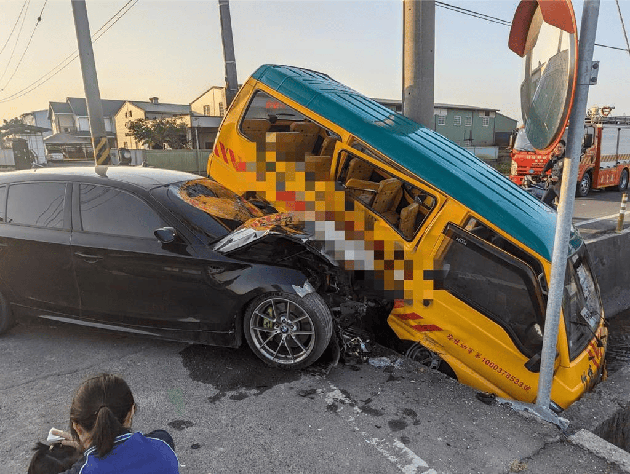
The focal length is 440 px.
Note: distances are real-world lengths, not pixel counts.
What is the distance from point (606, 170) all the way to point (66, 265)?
1757 centimetres

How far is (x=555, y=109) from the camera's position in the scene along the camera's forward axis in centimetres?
224

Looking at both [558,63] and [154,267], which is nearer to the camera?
[558,63]

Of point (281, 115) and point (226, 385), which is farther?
point (281, 115)

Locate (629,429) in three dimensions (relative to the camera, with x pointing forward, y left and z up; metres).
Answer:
(3.65, -2.61, -1.60)

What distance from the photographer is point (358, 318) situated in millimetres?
4094

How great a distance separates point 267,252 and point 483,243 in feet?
5.70

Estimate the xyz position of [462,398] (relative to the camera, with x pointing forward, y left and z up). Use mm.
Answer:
(3291, -1103, -1207)

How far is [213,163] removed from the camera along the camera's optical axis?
5516mm

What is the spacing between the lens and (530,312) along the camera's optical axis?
3.41 metres

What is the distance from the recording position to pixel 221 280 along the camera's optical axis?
3570mm

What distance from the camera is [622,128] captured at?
16516 millimetres

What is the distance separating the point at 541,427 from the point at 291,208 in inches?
114

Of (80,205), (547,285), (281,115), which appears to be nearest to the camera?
(547,285)

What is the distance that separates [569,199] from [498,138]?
48.2 metres

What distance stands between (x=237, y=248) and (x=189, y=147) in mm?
31786

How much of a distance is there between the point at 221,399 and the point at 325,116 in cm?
275

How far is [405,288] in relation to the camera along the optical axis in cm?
371

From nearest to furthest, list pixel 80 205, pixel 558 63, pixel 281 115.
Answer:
pixel 558 63 → pixel 80 205 → pixel 281 115

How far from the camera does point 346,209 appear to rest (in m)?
4.21

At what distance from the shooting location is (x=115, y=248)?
3.72 meters

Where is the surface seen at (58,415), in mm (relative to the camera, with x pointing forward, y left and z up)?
(3061, 1788, -1242)

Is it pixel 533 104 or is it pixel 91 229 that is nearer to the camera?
pixel 533 104
